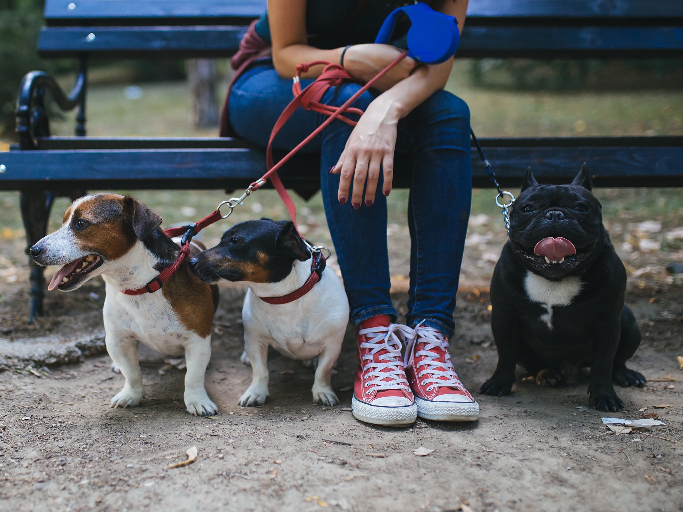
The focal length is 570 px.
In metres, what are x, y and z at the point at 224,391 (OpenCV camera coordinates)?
(-0.52, 0.60, 2.53)

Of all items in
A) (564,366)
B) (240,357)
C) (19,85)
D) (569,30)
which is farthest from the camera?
(19,85)

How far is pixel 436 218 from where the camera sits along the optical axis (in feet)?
7.59

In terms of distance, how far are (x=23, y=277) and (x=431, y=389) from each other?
9.41 ft

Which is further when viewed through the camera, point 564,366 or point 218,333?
point 218,333

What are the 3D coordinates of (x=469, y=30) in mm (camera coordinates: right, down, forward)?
(768, -1360, 3449)

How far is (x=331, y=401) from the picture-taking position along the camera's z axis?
7.63 feet

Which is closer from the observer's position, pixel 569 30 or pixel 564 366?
pixel 564 366

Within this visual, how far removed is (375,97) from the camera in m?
2.46

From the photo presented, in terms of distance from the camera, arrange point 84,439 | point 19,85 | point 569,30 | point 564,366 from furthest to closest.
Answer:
point 19,85 → point 569,30 → point 564,366 → point 84,439

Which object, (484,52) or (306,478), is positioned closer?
(306,478)

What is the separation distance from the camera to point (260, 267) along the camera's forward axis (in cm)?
214

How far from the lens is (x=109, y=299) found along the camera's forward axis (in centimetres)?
224

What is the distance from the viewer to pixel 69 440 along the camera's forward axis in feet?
6.49

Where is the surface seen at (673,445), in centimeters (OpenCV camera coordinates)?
(109, 62, 188)

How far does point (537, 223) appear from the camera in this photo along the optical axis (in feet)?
6.81

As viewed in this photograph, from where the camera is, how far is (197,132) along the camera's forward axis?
9164 mm

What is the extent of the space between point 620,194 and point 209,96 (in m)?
6.46

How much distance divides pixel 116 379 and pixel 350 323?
1.18 metres

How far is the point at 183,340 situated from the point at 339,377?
78 centimetres

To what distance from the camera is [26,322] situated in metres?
3.02

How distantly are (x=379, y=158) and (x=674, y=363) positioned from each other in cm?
170

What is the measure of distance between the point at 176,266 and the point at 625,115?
8314 mm
